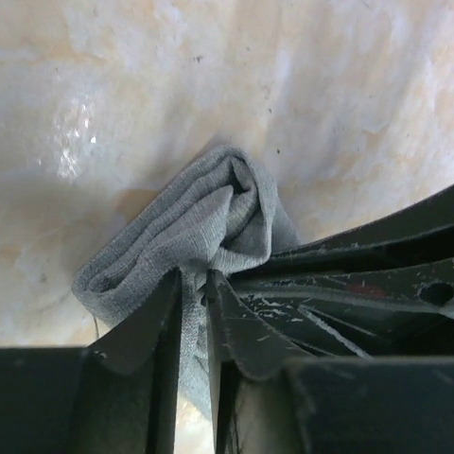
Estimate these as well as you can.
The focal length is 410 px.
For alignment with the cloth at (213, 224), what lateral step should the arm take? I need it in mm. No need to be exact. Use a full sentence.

With respect to the gripper tips, the lateral displacement of the cloth is 6 mm to the right.

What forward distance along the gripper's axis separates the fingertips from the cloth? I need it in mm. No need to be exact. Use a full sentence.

For the fingertips to be even with the cloth, the arm must advance 8 mm.

